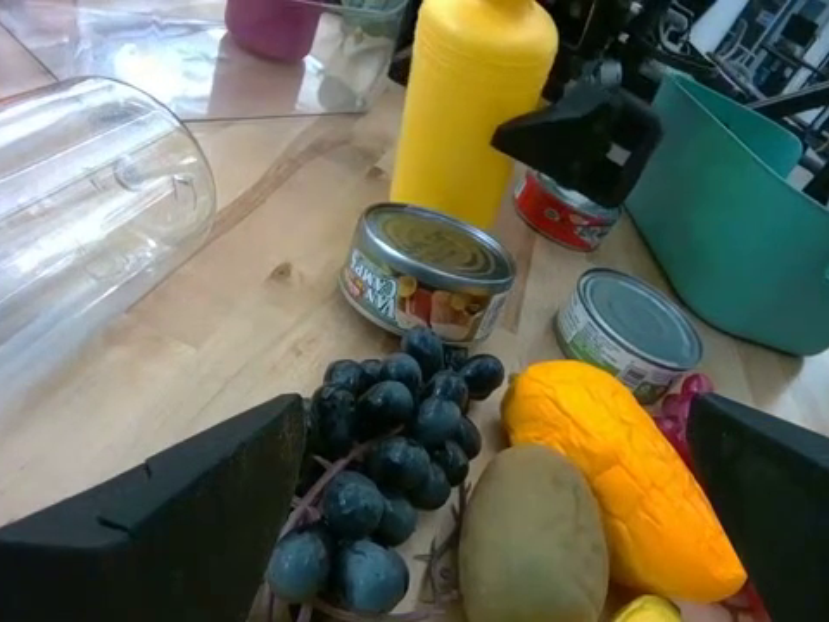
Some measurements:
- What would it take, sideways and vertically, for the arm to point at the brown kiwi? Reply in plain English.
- Shift it 1.3 centimeters right and 6.7 centimeters down.
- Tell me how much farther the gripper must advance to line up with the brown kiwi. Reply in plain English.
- Around 4.6 centimeters to go.
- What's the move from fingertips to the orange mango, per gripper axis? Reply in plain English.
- Move 5.6 centimeters right, 7.0 centimeters down and 8.2 centimeters forward.
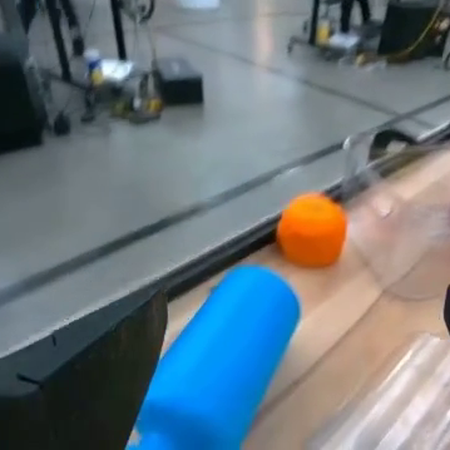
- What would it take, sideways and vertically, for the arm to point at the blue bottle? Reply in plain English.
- Shift it 4.1 centimeters left and 10.6 centimeters down.
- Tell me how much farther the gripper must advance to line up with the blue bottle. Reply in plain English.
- Around 12.3 centimeters to go.
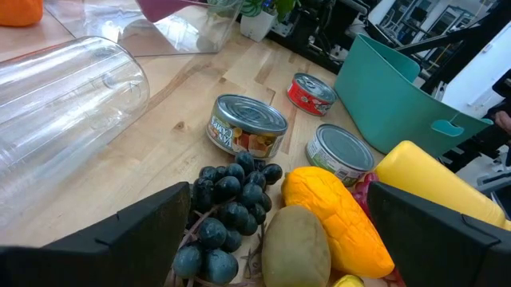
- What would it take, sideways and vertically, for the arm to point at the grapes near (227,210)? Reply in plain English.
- Shift it 3.1 centimeters left and 4.8 centimeters down.
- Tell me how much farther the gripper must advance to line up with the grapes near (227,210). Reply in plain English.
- Around 5.6 centimeters to go.
